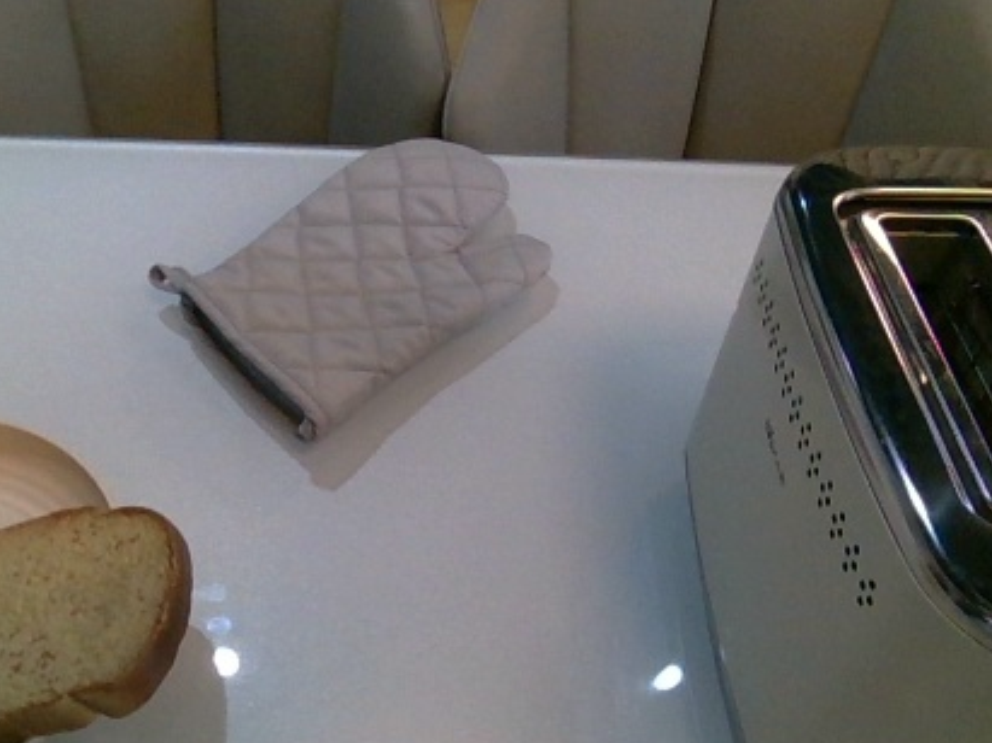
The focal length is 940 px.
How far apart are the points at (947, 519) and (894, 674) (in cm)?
5.1
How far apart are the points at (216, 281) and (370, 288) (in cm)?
9.5
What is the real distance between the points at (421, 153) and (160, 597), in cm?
41.9
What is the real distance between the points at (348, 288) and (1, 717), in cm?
32.2
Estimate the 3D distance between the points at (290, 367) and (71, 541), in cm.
16.1
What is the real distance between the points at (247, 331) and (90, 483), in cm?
13.0
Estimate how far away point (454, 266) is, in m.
0.606
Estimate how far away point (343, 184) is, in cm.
64.7
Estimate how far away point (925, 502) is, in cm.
28.5
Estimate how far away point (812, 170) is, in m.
0.378
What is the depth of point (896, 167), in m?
0.407
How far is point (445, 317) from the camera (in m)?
0.572
